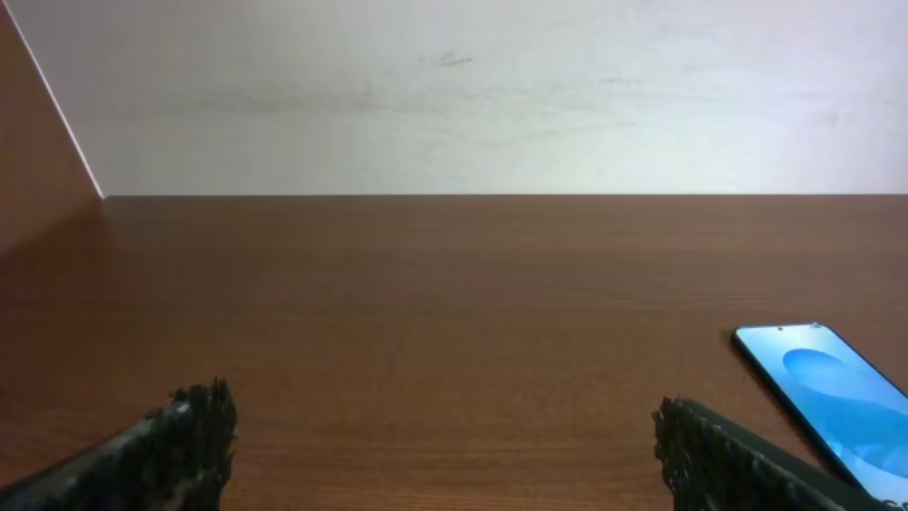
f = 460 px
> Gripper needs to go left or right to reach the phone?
right
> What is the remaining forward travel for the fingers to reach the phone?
15.3 centimetres
